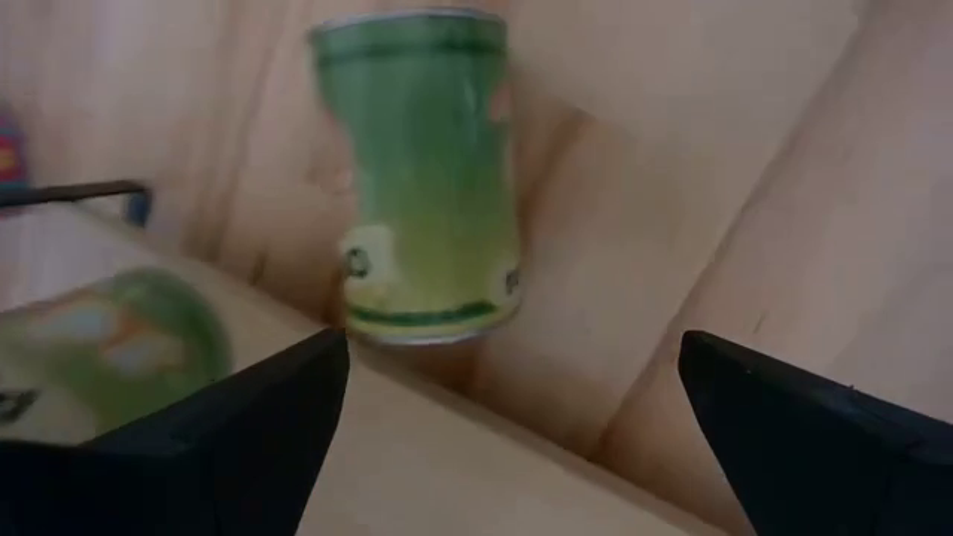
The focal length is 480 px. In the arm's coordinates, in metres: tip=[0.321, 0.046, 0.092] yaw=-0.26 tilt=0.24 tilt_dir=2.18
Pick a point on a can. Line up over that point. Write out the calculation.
Can: at (408, 64)
Spot straight below the gripper: (548, 270)
Gap right in the image: about -0.036 m
Gap up in the image: about 0.071 m
Image right, in the arm's axes = (cos(yaw), sin(yaw)) = (cos(-0.26), sin(-0.26)) = (0.966, -0.257)
Image up, in the arm's axes = (-sin(yaw), cos(yaw)) = (0.257, 0.966)
Move = gap right * image right + gap up * image up = -0.036 * (0.966, -0.257) + 0.071 * (0.257, 0.966) = (-0.017, 0.078) m
Target = tip + move = (0.321, 0.046) + (-0.017, 0.078) = (0.304, 0.124) m
Distance to move = sqrt((-0.017)^2 + 0.078^2) = 0.080 m
Lined up before moving (within 0.02 m)? 0.080 >= 0.02, so no
